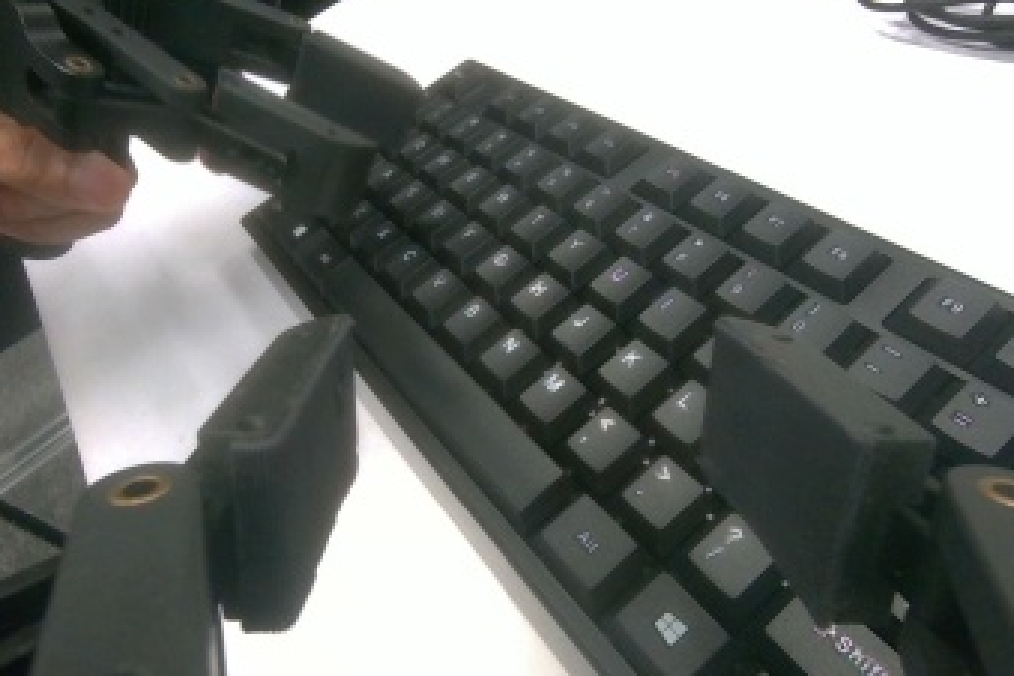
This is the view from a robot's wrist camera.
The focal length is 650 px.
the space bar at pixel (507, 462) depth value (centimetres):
16
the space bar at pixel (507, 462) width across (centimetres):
2
